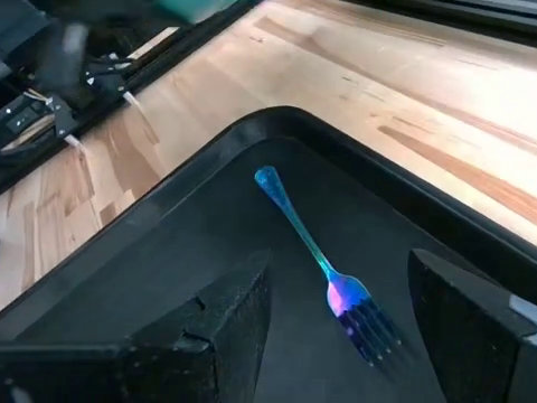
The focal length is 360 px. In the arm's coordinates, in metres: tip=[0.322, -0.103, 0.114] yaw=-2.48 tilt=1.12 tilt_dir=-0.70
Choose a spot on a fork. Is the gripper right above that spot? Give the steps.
Fork: pixel (327, 268)
Spot straight below the gripper: (418, 377)
Error right in the picture ≈ -0.049 m
Error up in the picture ≈ 0.076 m
Picture right, in the arm's axes = (cos(yaw), sin(yaw)) = (cos(-2.48), sin(-2.48)) = (-0.789, -0.614)
Picture up, in the arm's axes = (-sin(yaw), cos(yaw)) = (0.614, -0.789)
Move = error right × picture right + error up × picture up = -0.049 × (-0.789, -0.614) + 0.076 × (0.614, -0.789) = (0.085, -0.030) m
Target = tip + move = (0.322, -0.103) + (0.085, -0.030) = (0.407, -0.133) m
Length of the move = √(0.085² + (-0.030)²) = 0.090 m
Lined up (within 0.02 m)? 0.090 ≥ 0.02, so no
